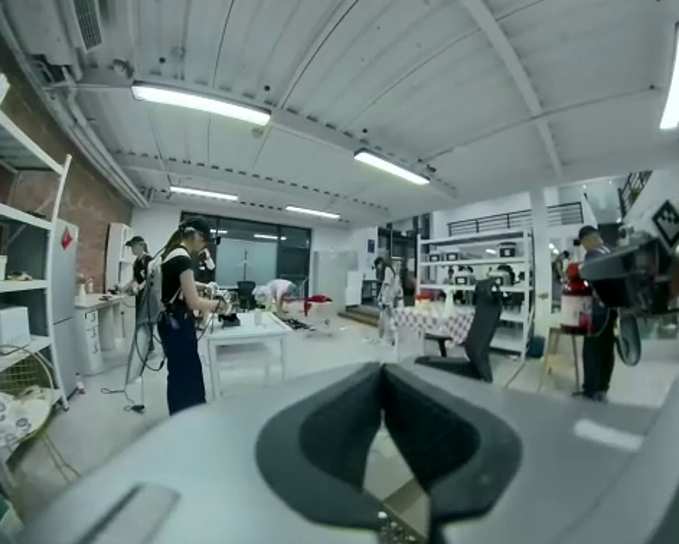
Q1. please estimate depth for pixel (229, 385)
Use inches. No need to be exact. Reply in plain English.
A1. Along the camera's viewing axis, pixel (229, 385) is 82in out.

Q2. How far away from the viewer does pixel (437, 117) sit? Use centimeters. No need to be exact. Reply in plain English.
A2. The range from the camera to pixel (437, 117) is 181cm.

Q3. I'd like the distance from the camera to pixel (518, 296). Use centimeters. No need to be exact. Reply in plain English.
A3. Pixel (518, 296) has a depth from the camera of 276cm.

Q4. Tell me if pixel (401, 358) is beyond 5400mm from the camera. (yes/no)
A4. No.

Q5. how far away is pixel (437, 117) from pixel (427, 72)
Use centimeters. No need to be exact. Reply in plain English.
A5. Pixel (427, 72) and pixel (437, 117) are 62cm apart.

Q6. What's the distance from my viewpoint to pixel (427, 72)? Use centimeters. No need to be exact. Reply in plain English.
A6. The camera sees pixel (427, 72) at a depth of 128cm.

